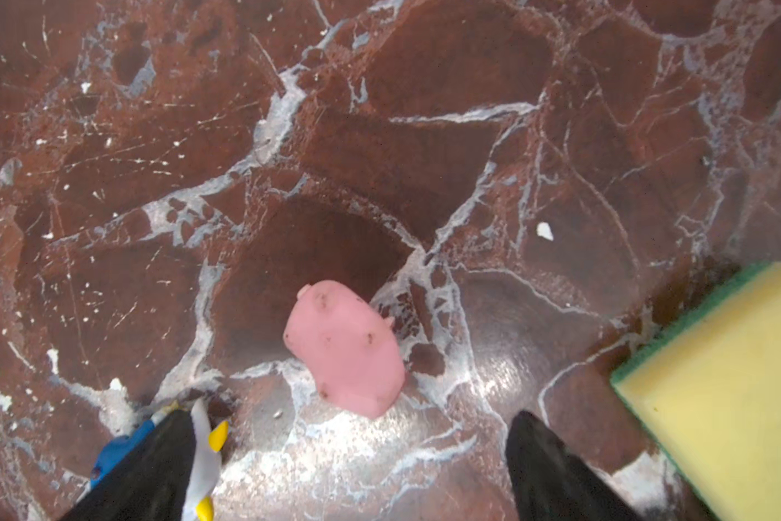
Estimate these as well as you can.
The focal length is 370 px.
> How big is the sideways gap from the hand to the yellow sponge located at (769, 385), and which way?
Around 5.4 inches to the right.
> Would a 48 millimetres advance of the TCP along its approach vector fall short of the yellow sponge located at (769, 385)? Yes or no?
no
